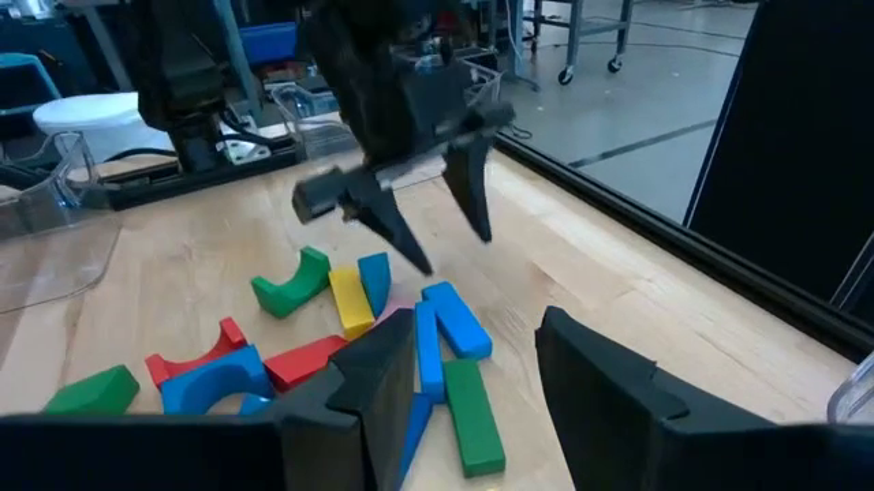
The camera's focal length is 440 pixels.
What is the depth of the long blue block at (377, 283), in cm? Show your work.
True size ≈ 4.7 cm
Opposite edges: (371, 255), (383, 309)
Apparent size = √((383 - 371)² + (309 - 255)²) = 55 px
Distance = focal length · true size / apparent size = 440 · 4.7 / 55 = 37.6 cm
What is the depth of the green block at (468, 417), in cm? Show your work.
True size ≈ 2.3 cm
Opposite edges: (453, 421), (491, 412)
Apparent size = √((491 - 453)² + (421 - 412)²) = 39 px
Distance = focal length · true size / apparent size = 440 · 2.3 / 39 = 25.9 cm
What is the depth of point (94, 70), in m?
2.088
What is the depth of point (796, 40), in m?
1.088
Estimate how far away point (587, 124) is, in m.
2.740
